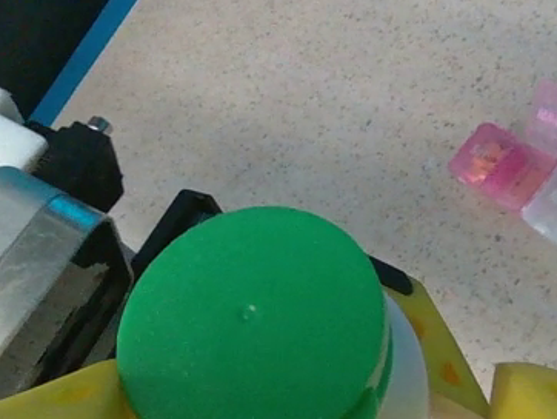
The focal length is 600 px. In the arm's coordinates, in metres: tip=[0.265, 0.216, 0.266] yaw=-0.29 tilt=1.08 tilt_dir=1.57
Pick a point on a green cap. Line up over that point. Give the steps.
Green cap: pixel (254, 355)
Going straight down, the gripper lands at: (325, 393)
Offset right in the image: about 0.000 m
Offset up in the image: about 0.001 m
Image right, in the arm's axes = (cos(yaw), sin(yaw)) = (cos(-0.29), sin(-0.29)) = (0.958, -0.286)
Image up, in the arm's axes = (-sin(yaw), cos(yaw)) = (0.286, 0.958)
Move = offset right * image right + offset up * image up = 0.000 * (0.958, -0.286) + 0.001 * (0.286, 0.958) = (0.000, 0.001) m
Goal = tip + move = (0.265, 0.216) + (0.000, 0.001) = (0.265, 0.217) m
Length of the move = sqrt(0.000^2 + 0.001^2) = 0.001 m
Lined up before the move (within 0.02 m)? 0.001 < 0.02, so yes
